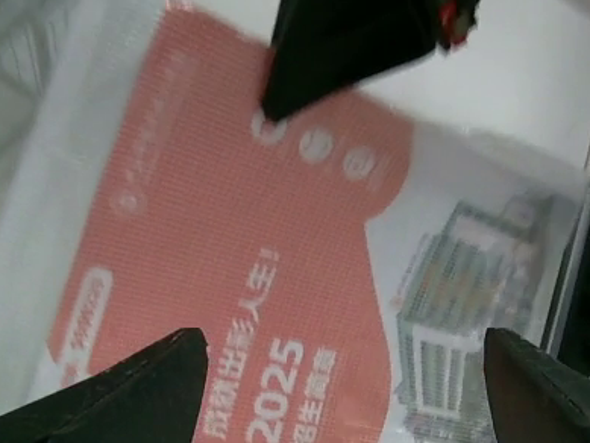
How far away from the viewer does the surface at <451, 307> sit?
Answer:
About 356 millimetres.
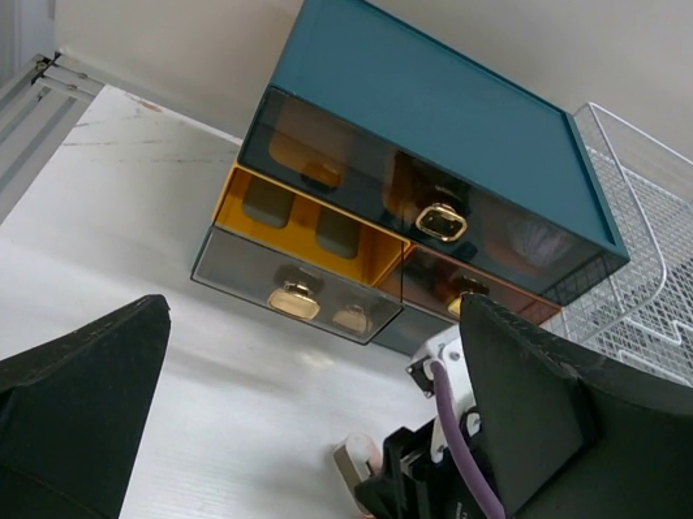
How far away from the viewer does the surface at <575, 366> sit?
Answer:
About 90 millimetres.
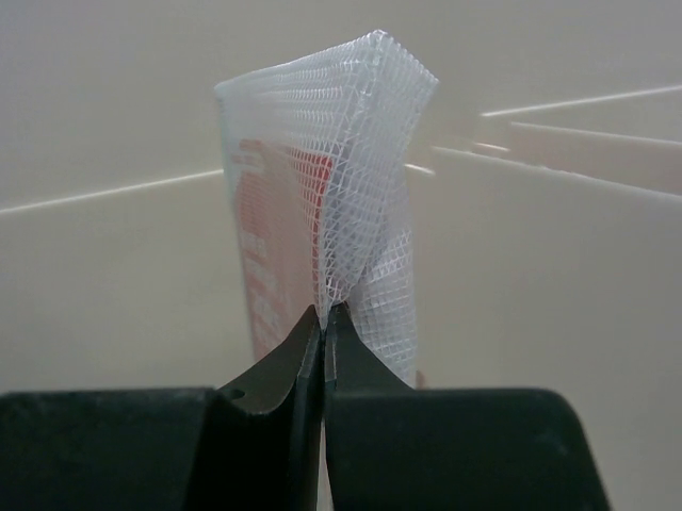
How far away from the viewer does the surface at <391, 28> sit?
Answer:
About 549 millimetres.
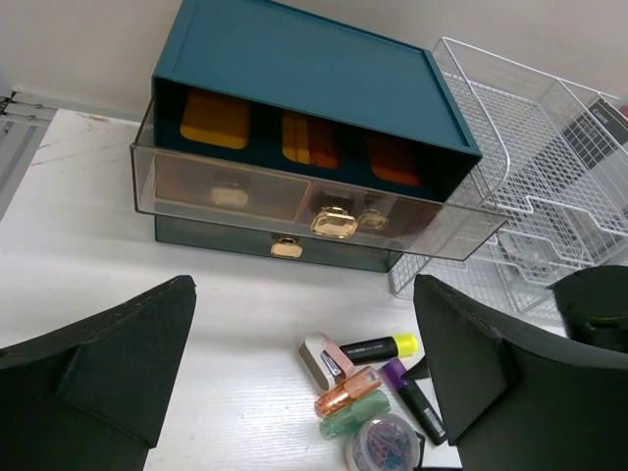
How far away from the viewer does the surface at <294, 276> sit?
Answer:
About 519 millimetres.
